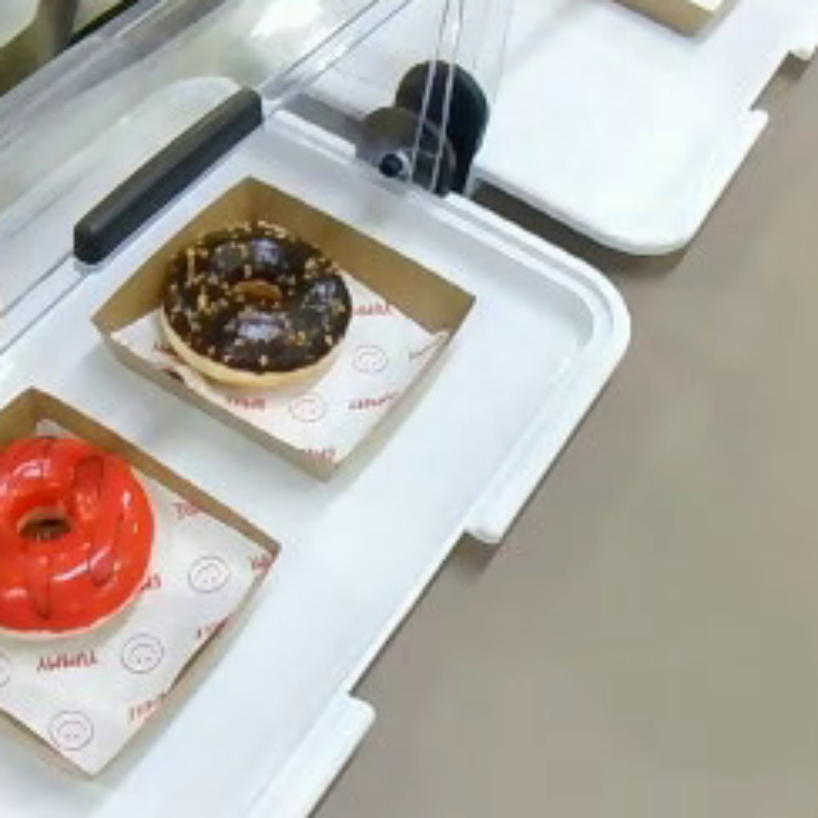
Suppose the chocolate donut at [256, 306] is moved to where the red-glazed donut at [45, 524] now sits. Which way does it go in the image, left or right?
left
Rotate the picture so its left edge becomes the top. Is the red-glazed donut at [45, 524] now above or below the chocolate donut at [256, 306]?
above
